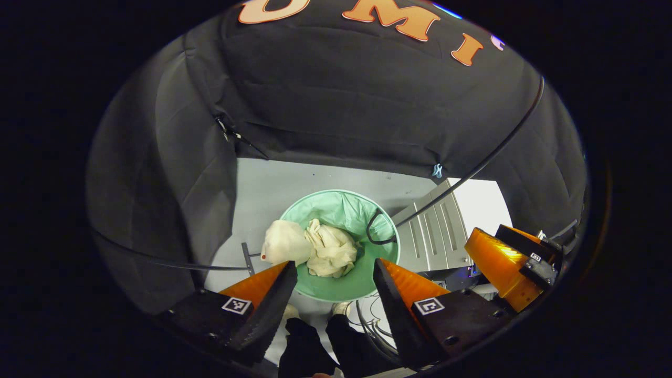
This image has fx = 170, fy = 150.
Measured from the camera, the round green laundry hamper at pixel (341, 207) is 0.623 m away.
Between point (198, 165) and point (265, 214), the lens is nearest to point (198, 165).
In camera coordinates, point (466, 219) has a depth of 0.479 m.
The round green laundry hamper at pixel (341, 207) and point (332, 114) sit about 0.553 m from each other.
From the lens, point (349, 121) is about 0.847 m away.
